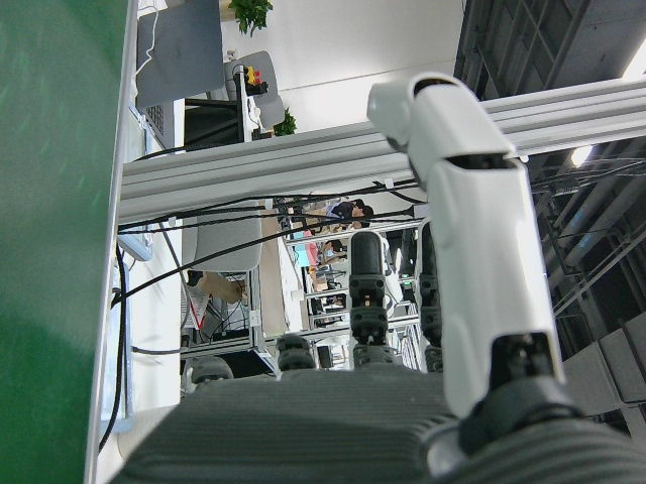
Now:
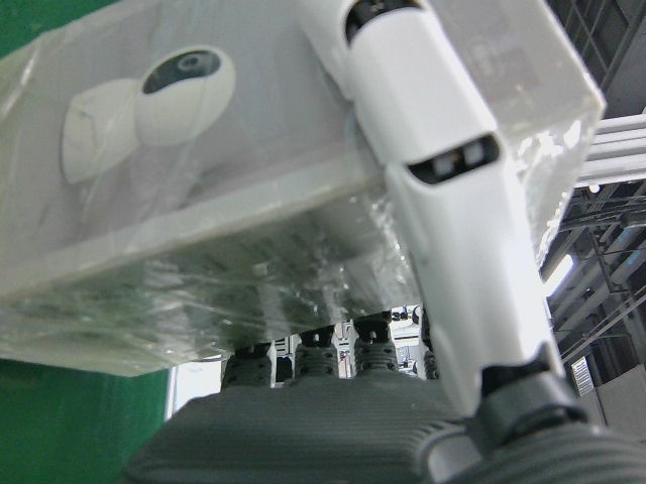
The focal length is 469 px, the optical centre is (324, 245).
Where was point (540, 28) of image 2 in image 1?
out of view
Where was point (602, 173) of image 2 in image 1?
[530, 144]
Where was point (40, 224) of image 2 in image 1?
out of view
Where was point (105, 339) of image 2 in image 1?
out of view
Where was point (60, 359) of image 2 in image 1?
out of view
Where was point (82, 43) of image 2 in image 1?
out of view
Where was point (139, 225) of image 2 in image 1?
out of view
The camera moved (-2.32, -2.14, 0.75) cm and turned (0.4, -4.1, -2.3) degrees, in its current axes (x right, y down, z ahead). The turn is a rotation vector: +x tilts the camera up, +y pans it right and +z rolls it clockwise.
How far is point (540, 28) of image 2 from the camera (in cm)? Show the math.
Match in image 1: out of view, so can't triangulate
Depth ≈ 9.0 cm
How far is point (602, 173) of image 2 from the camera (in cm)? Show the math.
Match in image 1: (530, 144)
Lens distortion: small
Corrected for the turn = (530, 144) rotated by (-0.4, 4.1, 2.3) degrees = (575, 153)
Disparity in x = 575 - 602 = -27 px
Pixels from centre = 575 - 324 = 251 px
Depth = (focal length · move right - pixels from centre · move ahead) / disparity = (469 · (-2.32) - 251 · 0.75) / (-27) = (-1088.08 - 188.25) / (-27) = -1276.33 / (-27) = 47.3 cm
